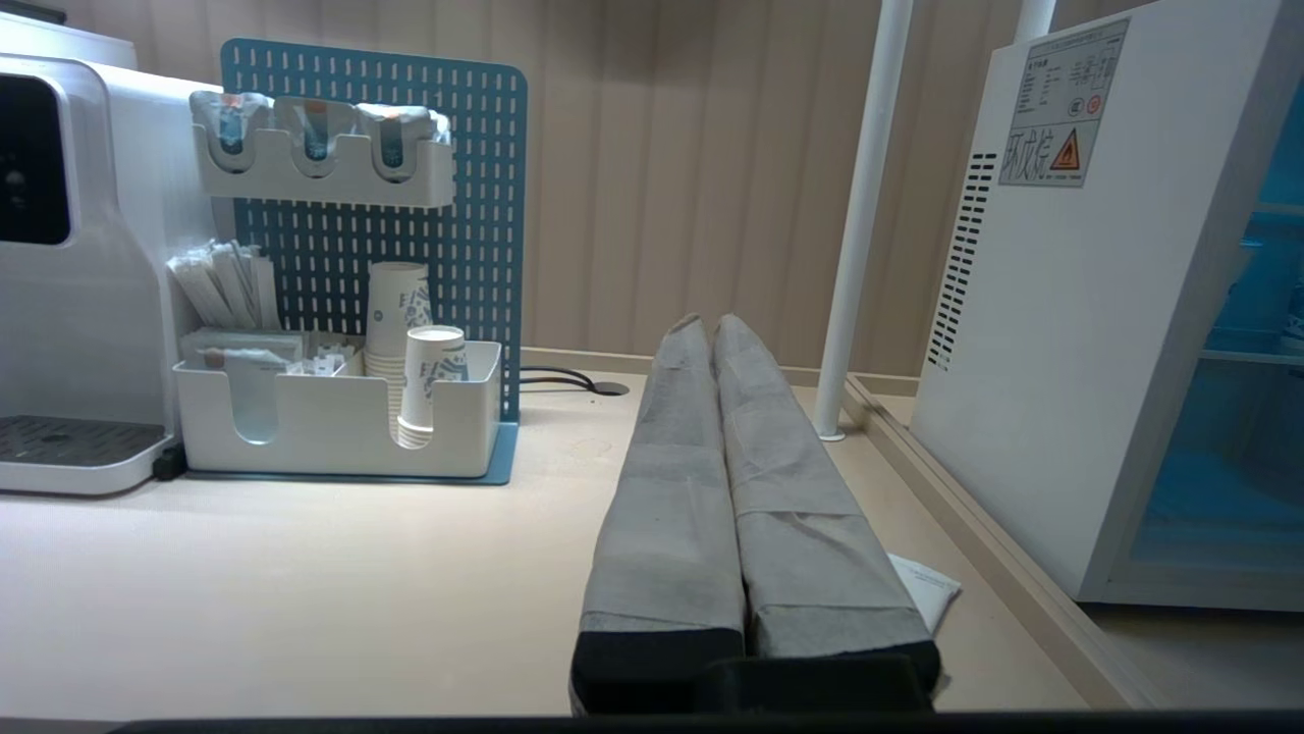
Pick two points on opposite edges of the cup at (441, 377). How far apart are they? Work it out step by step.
True span ≈ 5.3 cm
Edges: (406, 374), (464, 380)
Span in the image = √((464 − 406)² + (380 − 374)²) = 58 px
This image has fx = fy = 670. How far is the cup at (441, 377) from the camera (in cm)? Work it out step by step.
Depth = focal length × true span / span in the image = 670 × 5.3 / 58 = 61.2 cm
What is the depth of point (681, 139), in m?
0.933
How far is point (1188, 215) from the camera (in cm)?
44.4
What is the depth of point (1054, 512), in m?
0.552
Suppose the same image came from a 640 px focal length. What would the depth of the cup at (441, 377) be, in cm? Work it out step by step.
Depth = focal length × true span / span in the image = 640 × 5.3 / 58 = 58.5 cm
